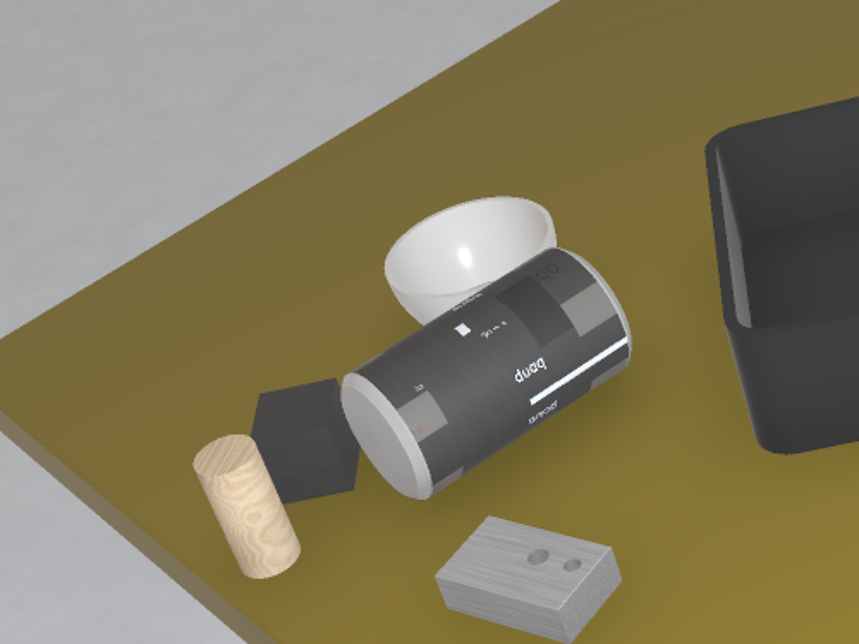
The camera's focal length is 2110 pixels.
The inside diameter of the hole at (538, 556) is 9 millimetres.
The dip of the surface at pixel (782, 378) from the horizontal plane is 90°.
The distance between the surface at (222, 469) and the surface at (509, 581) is 139 millimetres.
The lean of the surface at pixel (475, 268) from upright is 33°.
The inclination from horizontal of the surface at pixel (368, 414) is 90°.
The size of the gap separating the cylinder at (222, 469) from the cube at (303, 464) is 23 millimetres.
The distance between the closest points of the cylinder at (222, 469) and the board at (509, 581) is 90 millimetres.
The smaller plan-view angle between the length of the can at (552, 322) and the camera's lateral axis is 33°.
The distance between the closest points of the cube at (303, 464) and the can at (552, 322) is 6 millimetres.
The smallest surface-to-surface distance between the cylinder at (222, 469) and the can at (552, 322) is 48 millimetres.
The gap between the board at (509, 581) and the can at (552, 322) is 37 millimetres.
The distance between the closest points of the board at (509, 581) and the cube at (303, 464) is 95 millimetres.
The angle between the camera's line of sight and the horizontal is 32°.
